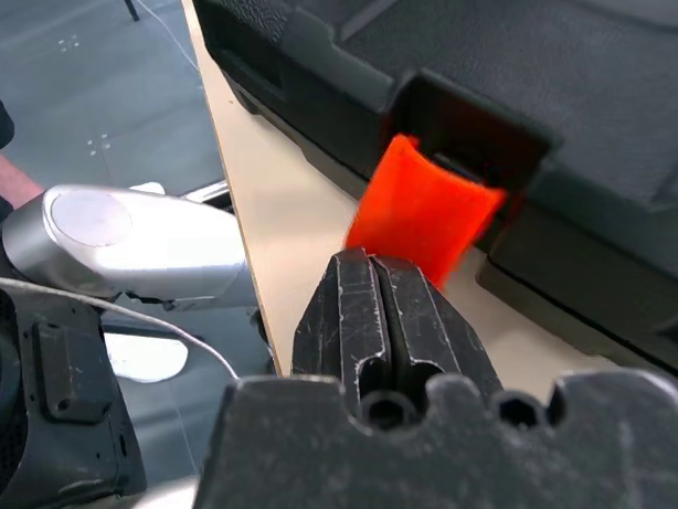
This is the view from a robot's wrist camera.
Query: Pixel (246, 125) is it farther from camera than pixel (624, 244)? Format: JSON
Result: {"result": true}
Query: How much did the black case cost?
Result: Can't tell from the photo.
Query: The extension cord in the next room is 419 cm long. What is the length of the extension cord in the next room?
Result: 419 cm
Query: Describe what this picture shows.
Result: A dark gripper is at an orange latch on a black case that sits on a light wooden surface, with a grey floor and silvery and black equipment off to the left.
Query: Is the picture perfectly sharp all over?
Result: No, parts of it look soft or a little blurry.
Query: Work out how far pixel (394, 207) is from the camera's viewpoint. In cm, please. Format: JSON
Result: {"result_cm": 9.8}
